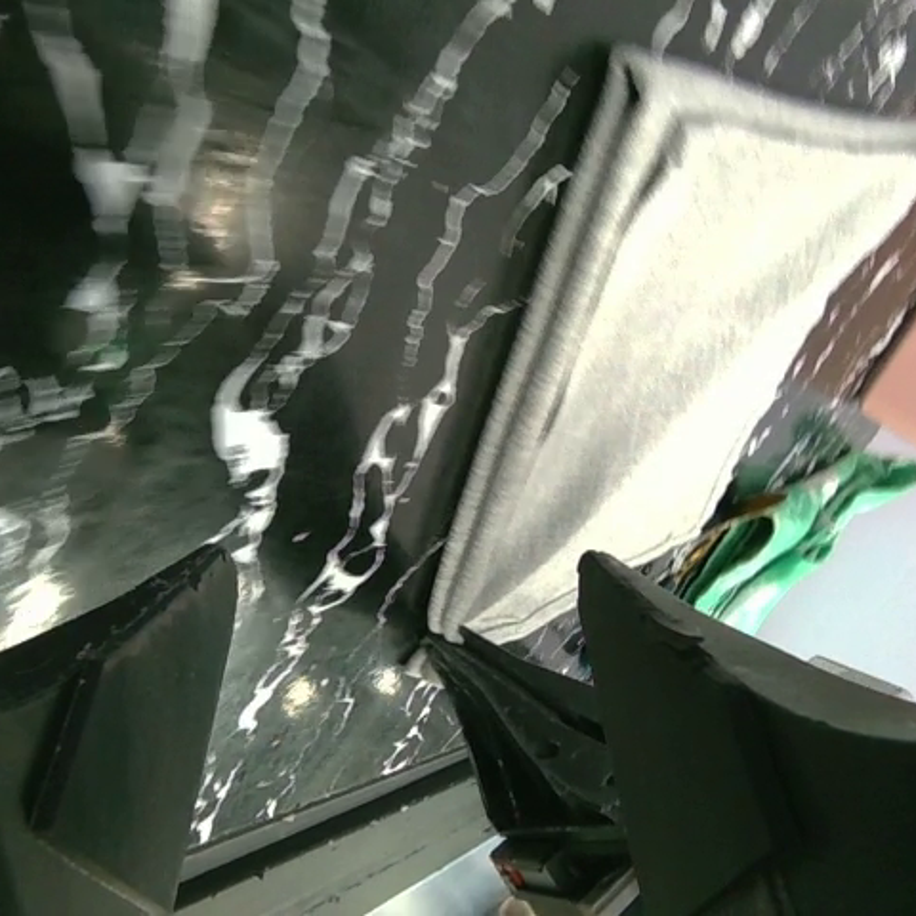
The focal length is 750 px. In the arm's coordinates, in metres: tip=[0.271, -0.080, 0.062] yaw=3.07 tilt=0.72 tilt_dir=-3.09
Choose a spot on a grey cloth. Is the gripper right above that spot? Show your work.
Grey cloth: pixel (726, 201)
Where the gripper would land: (265, 424)
Gap right in the image ≈ 0.167 m
Gap up in the image ≈ 0.012 m
Image right, in the arm's axes = (cos(yaw), sin(yaw)) = (cos(3.07), sin(3.07)) = (-0.997, 0.072)
Image up, in the arm's axes = (-sin(yaw), cos(yaw)) = (-0.072, -0.997)
Move = gap right · image right + gap up · image up = 0.167 · (-0.997, 0.072) + 0.012 · (-0.072, -0.997) = (-0.167, 0.000) m
Target = tip + move = (0.271, -0.080) + (-0.167, 0.000) = (0.104, -0.080) m
Distance to move = √((-0.167)² + 0.000²) = 0.167 m
Lined up (within 0.02 m)? 0.167 ≥ 0.02, so no
